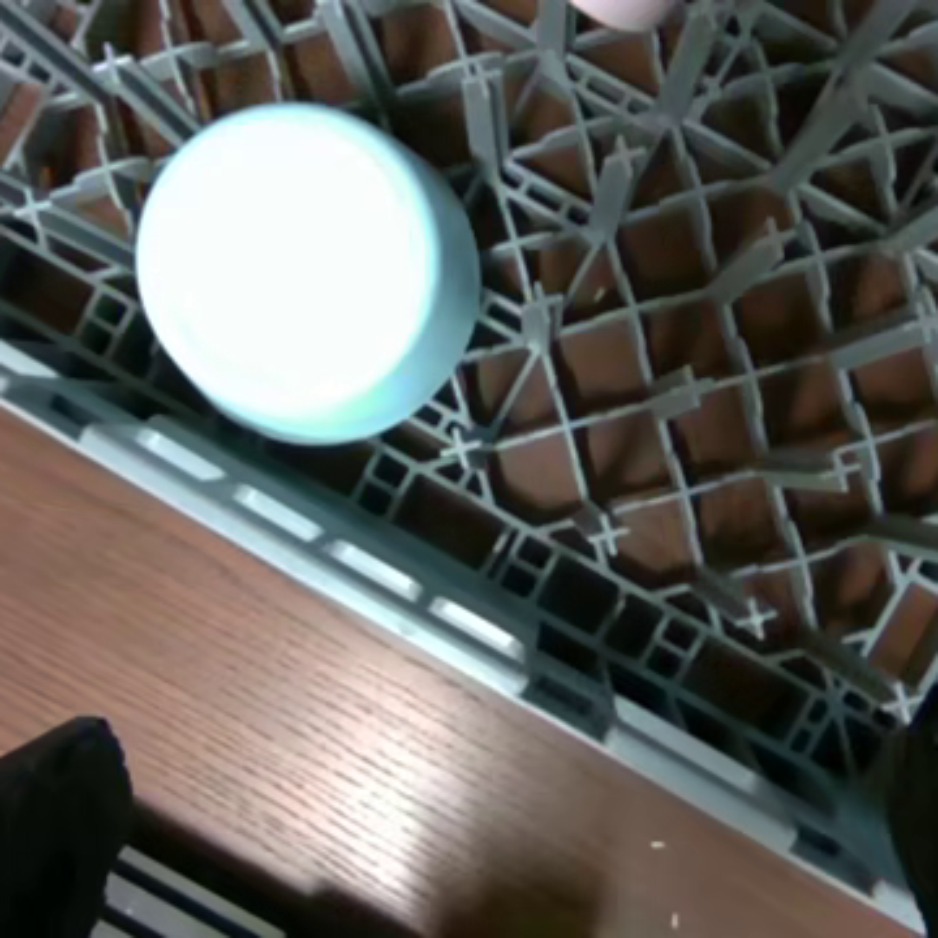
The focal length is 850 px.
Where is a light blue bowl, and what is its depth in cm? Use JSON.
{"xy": [311, 269], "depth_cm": 26.5}
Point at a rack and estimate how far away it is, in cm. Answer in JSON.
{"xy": [754, 522], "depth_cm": 34.9}
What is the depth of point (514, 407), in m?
0.348
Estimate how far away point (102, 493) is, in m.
0.364
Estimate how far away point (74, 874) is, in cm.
8.7
